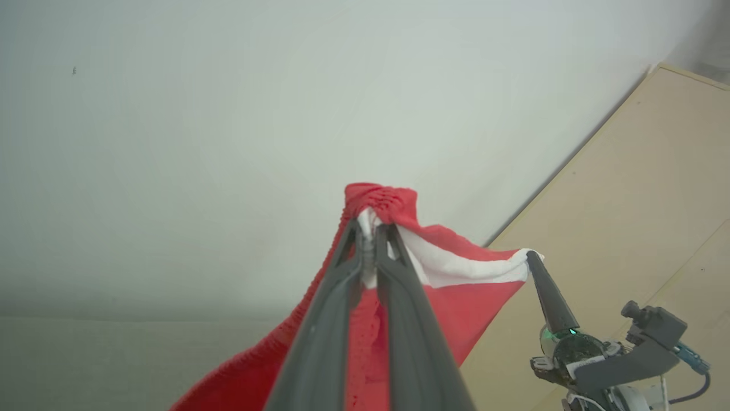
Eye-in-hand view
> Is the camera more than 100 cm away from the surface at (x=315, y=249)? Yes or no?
No.
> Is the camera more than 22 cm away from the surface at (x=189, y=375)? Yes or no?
Yes.
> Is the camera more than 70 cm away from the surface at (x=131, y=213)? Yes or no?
No.
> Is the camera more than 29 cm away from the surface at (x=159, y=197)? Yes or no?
Yes.
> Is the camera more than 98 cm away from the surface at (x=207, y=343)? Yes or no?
No.
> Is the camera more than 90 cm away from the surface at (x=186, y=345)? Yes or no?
No.
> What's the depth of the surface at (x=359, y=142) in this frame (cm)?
56.4
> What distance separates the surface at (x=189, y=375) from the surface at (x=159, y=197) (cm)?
26.5
